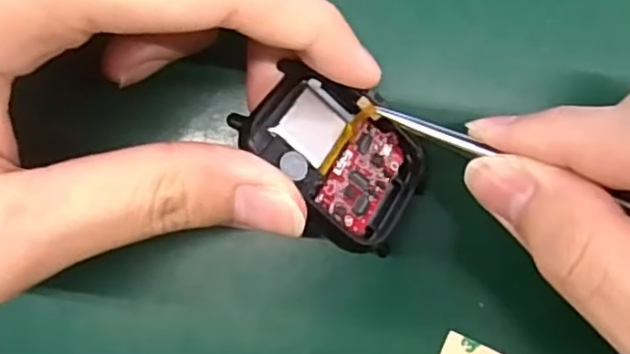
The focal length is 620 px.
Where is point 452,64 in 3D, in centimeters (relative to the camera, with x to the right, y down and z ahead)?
(3.8, -3.1, 16.9)

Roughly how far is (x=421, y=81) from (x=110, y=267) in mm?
98

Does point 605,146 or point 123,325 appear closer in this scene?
point 605,146

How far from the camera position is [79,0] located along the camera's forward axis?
11.0cm

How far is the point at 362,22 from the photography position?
0.171 meters

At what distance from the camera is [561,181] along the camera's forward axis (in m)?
0.131

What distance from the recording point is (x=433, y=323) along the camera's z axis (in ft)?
0.545

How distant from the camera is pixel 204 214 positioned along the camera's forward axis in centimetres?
13.7

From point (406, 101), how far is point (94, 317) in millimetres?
102

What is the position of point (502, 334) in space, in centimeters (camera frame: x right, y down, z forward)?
(4.9, 4.1, 16.5)

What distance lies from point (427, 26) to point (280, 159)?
60 mm

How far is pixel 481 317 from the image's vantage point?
0.166 metres

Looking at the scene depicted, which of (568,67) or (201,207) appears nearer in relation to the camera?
(201,207)

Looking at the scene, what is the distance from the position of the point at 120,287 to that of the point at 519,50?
126 mm

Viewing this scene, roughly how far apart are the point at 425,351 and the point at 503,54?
0.272 ft

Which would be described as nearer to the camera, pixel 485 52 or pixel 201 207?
pixel 201 207

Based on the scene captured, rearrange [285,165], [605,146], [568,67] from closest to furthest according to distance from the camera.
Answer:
1. [605,146]
2. [285,165]
3. [568,67]

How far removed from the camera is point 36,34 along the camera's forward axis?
109 millimetres

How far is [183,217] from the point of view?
0.136m

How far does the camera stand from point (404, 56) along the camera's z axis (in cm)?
17.0

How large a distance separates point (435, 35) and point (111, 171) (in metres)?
0.093

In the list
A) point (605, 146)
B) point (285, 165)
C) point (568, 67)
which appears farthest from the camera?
point (568, 67)

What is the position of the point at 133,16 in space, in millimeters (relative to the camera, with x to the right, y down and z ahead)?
(-34, -30, 116)
